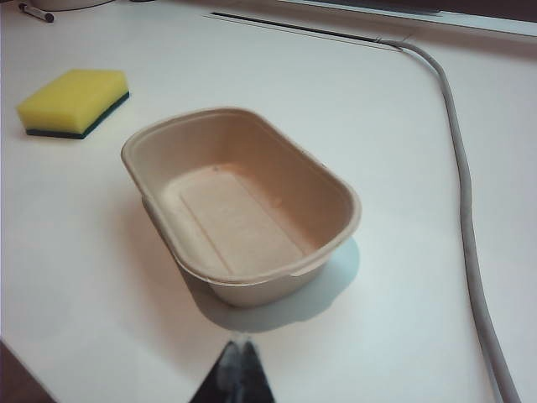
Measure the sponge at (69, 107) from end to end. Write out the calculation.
Actual span ≈ 12.1 cm
Edge pixels: (28, 134), (124, 74)
Span in pixels = sqrt((124 - 28)^2 + (134 - 74)^2) = 113 px
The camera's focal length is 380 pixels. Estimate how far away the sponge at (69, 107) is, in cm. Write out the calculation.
Distance from the camera = focal length * actual span / span in pixels = 380 * 12.1 / 113 = 40.7 cm
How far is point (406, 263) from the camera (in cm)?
25.2
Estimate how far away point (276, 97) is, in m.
0.449
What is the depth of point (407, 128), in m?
0.383
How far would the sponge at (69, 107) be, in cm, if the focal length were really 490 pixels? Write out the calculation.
Distance from the camera = focal length * actual span / span in pixels = 490 * 12.1 / 113 = 52.5 cm
